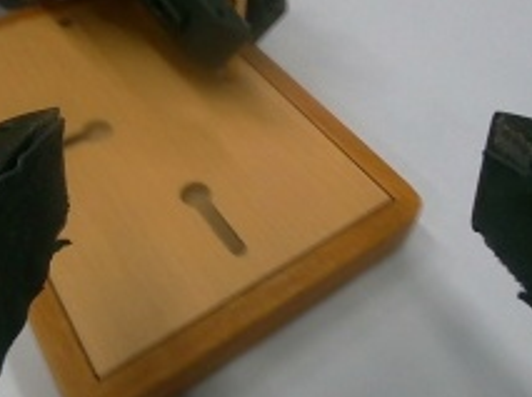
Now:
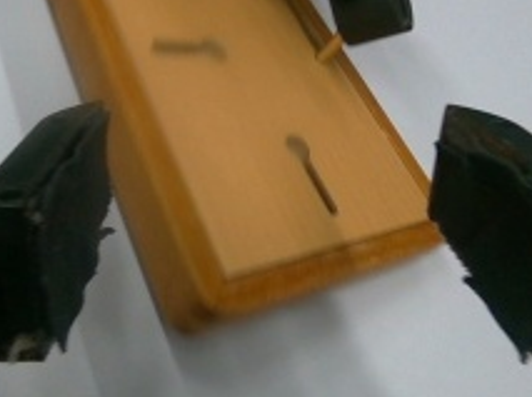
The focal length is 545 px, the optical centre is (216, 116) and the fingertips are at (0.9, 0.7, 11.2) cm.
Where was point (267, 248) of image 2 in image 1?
[151, 325]
